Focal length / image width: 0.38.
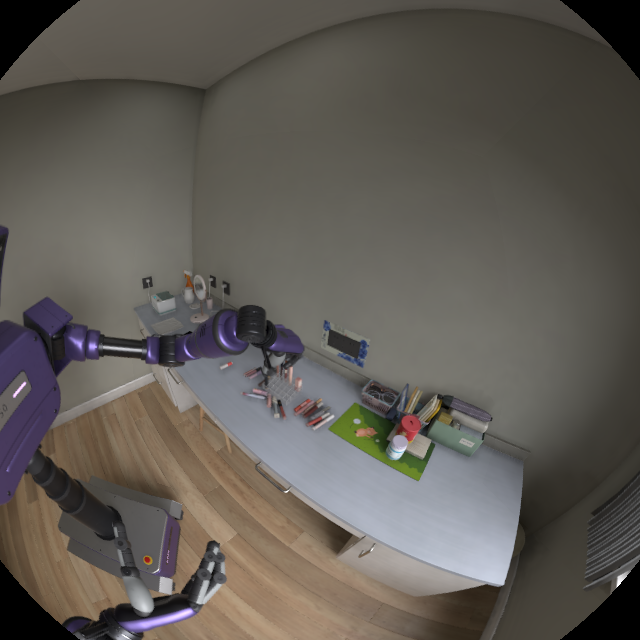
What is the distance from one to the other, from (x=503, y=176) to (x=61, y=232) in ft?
7.69

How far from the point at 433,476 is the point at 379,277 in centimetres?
78.7

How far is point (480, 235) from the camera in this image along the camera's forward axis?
0.64 m

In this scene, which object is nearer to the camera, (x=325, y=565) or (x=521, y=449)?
(x=521, y=449)

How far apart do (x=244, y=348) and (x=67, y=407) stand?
6.768 ft

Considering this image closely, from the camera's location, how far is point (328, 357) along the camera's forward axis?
1.21 m

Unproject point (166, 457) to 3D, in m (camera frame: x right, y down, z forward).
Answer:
(-1.064, 0.953, 1.242)

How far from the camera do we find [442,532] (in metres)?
0.47

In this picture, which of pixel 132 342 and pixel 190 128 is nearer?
pixel 132 342

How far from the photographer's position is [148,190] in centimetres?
129.8

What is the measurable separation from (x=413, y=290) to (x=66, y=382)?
2.48 meters

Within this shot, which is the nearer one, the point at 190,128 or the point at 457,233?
the point at 457,233

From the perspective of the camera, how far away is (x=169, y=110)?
42.43 inches

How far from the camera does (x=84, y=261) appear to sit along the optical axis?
108.4 cm

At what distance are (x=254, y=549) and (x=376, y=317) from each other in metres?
1.38

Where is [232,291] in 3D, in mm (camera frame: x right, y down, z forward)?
(-602, -196, 1578)

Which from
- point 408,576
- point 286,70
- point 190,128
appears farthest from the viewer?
point 190,128

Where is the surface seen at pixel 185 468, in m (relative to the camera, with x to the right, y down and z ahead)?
(-0.894, 0.987, 1.215)

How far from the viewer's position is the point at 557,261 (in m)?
0.48

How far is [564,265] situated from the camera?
47.0cm

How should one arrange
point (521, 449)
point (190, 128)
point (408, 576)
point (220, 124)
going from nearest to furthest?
point (408, 576), point (521, 449), point (220, 124), point (190, 128)

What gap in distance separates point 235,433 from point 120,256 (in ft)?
5.14

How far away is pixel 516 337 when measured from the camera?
0.64 metres
